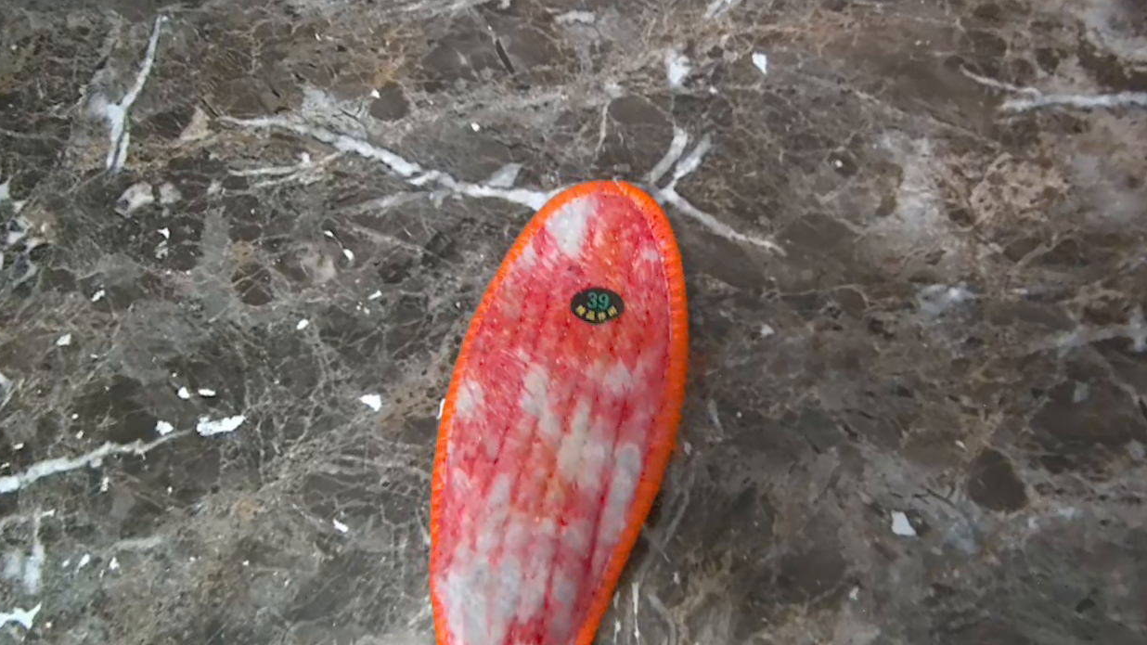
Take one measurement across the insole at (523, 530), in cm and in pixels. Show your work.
True size ~ 6.1 cm
Edges: (431, 515), (630, 549)
Size in pixels = sqrt((630 - 431)**2 + (549 - 515)**2) = 202 px
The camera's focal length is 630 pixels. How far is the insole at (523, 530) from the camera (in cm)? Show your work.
Depth = focal length * true size / size in pixels = 630 * 6.1 / 202 = 19.0 cm
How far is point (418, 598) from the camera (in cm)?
20.4
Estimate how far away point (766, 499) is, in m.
0.196
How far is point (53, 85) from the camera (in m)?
0.279
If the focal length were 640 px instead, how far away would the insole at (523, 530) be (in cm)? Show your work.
Depth = focal length * true size / size in pixels = 640 * 6.1 / 202 = 19.3 cm
